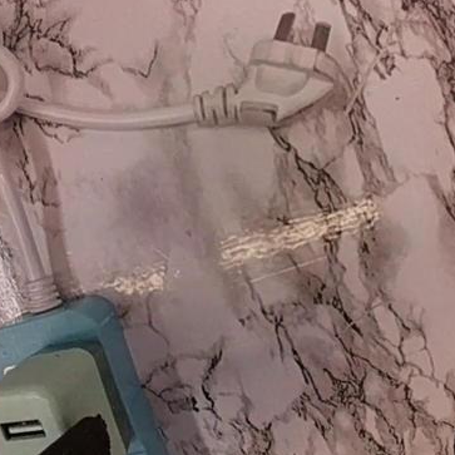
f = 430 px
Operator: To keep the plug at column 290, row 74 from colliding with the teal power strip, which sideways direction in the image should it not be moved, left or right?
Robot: Left
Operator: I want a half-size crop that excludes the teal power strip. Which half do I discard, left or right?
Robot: Left
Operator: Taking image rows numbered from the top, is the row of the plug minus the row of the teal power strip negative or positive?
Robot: Negative
